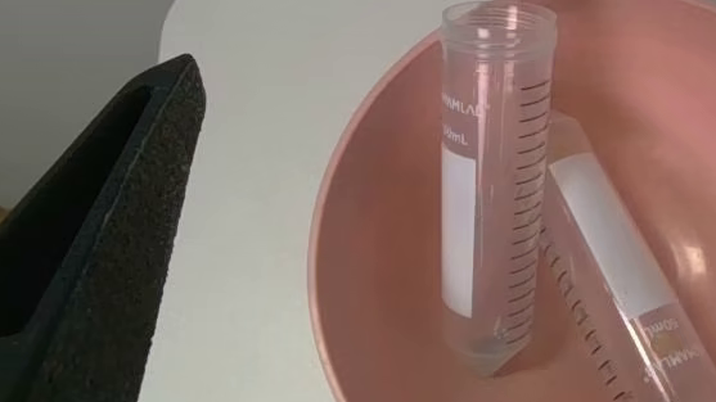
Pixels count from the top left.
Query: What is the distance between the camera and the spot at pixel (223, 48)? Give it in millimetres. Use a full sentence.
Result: From where the picture was taken, the spot at pixel (223, 48) is about 352 millimetres away.
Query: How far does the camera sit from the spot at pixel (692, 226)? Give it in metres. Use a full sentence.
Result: In this image, the depth of the spot at pixel (692, 226) is roughly 0.263 metres.
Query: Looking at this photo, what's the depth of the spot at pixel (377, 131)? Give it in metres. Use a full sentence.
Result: The spot at pixel (377, 131) is at a depth of 0.241 metres.
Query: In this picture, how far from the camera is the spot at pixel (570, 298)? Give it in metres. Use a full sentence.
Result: The camera is separated from the spot at pixel (570, 298) by 0.267 metres.
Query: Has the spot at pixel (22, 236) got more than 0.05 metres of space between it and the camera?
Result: yes
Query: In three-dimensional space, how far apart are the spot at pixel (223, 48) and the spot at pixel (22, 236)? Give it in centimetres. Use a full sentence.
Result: Taking depth into account, the spot at pixel (223, 48) and the spot at pixel (22, 236) are 27.0 centimetres apart.
